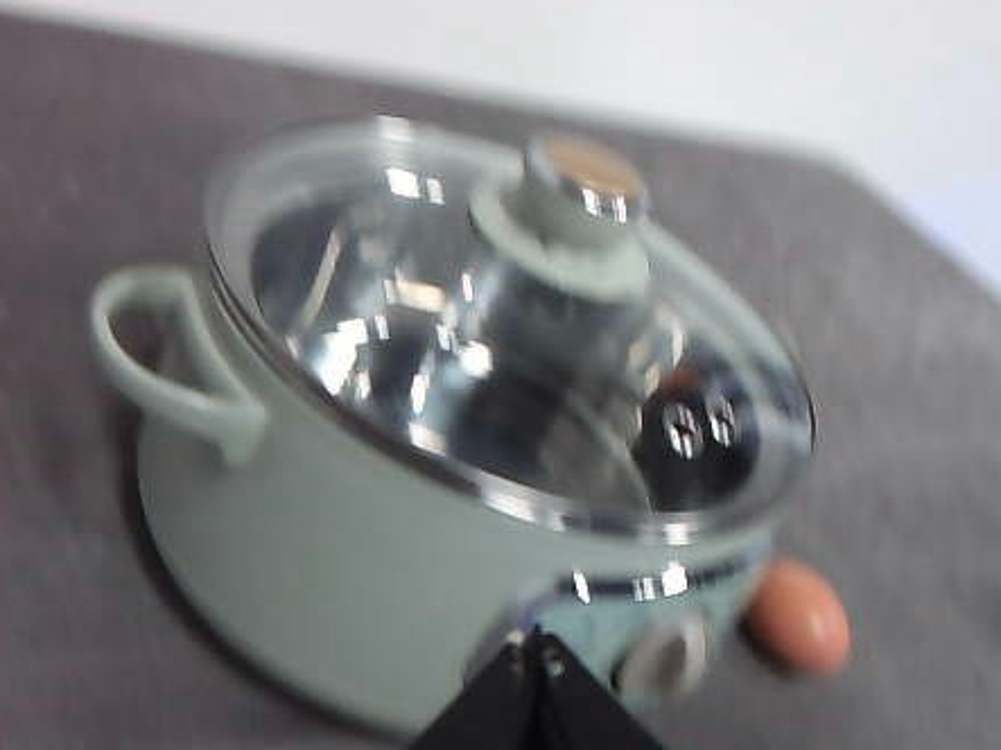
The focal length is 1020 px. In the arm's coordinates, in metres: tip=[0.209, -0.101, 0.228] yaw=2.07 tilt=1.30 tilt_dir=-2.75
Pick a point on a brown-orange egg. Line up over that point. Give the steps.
Brown-orange egg: pixel (796, 617)
Spot straight below the gripper: below the picture
Offset right in the picture ≈ 0.206 m
Offset up in the picture ≈ 0.255 m
Picture right, in the arm's axes = (cos(yaw), sin(yaw)) = (cos(2.07), sin(2.07)) = (-0.479, 0.878)
Picture up, in the arm's axes = (-sin(yaw), cos(yaw)) = (-0.878, -0.479)
Move = offset right × picture right + offset up × picture up = 0.206 × (-0.479, 0.878) + 0.255 × (-0.878, -0.479) = (-0.323, 0.059) m
Goal = tip + move = (0.209, -0.101) + (-0.323, 0.059) = (-0.114, -0.042) m
Length of the move = √((-0.323)² + 0.059²) = 0.328 m
Lined up to begin with (within 0.02 m)? 0.328 ≥ 0.02, so no
